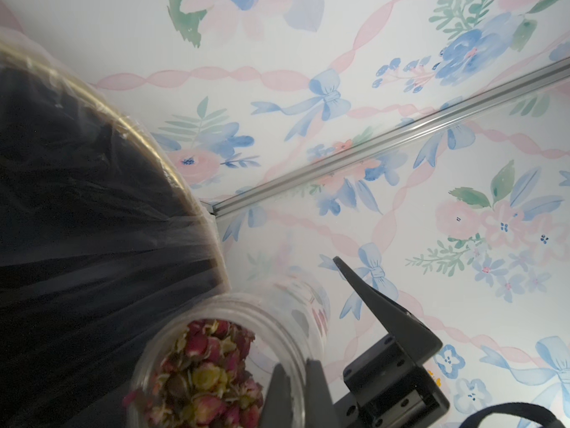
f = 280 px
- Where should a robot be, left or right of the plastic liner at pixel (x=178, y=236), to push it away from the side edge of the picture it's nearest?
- left
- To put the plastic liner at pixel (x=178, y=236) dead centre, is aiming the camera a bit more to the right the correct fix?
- no
